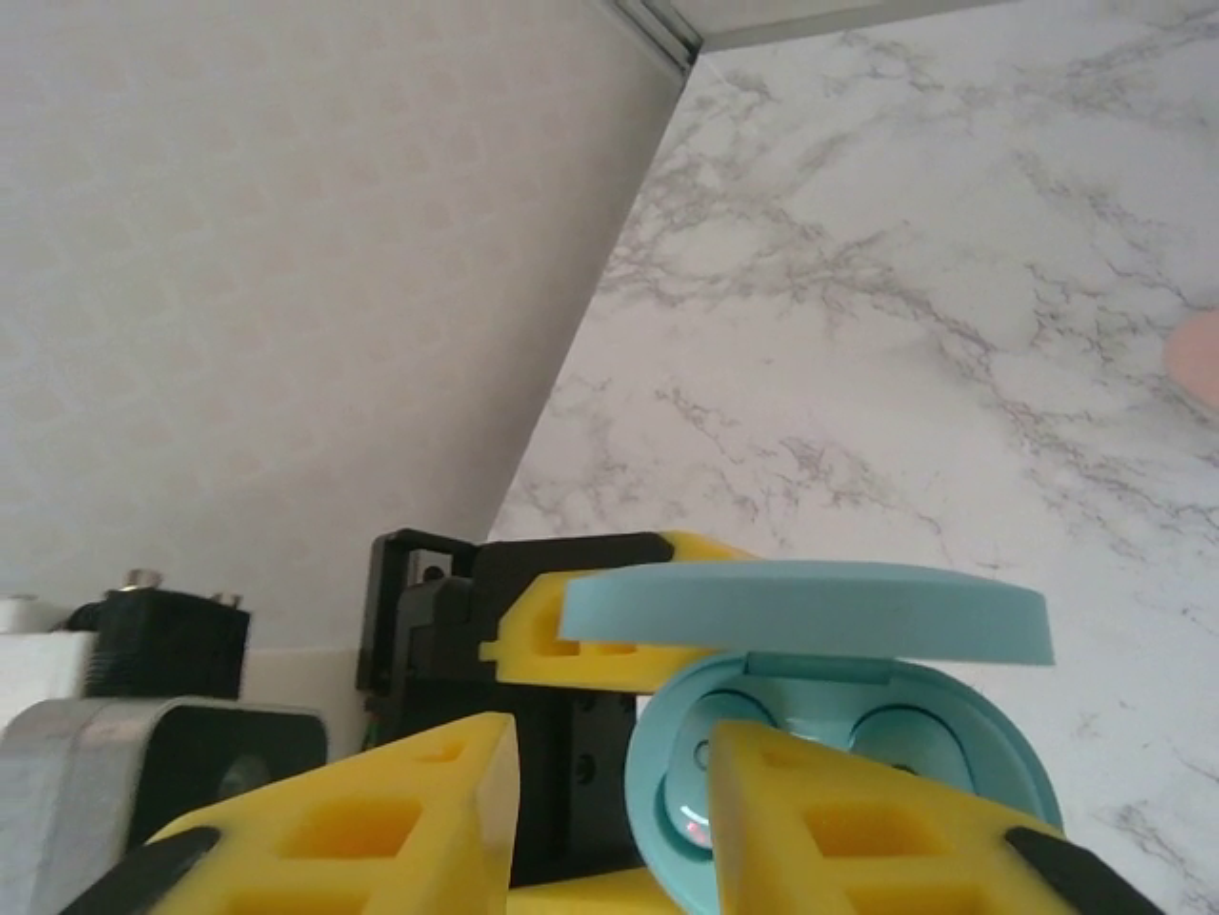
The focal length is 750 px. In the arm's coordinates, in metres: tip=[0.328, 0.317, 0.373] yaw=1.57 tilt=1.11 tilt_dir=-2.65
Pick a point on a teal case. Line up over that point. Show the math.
Teal case: at (814, 633)
Spot straight below the gripper: (1176, 810)
Offset right in the picture ≈ 0.032 m, ignoring height (the point only appears left of the landing spot because of the viewpoint)
Offset up in the picture ≈ 0.008 m
Picture right, in the arm's axes = (cos(yaw), sin(yaw)) = (cos(1.57), sin(1.57)) = (0.001, 1.000)
Picture up, in the arm's axes = (-sin(yaw), cos(yaw)) = (-1.000, 0.001)
Move = offset right × picture right + offset up × picture up = 0.032 × (0.001, 1.000) + 0.008 × (-1.000, 0.001) = (-0.008, 0.032) m
Target = tip + move = (0.328, 0.317) + (-0.008, 0.032) = (0.320, 0.349) m
Distance to move = √((-0.008)² + 0.032²) = 0.033 m
Lined up already (within 0.02 m)? 0.033 ≥ 0.02, so no
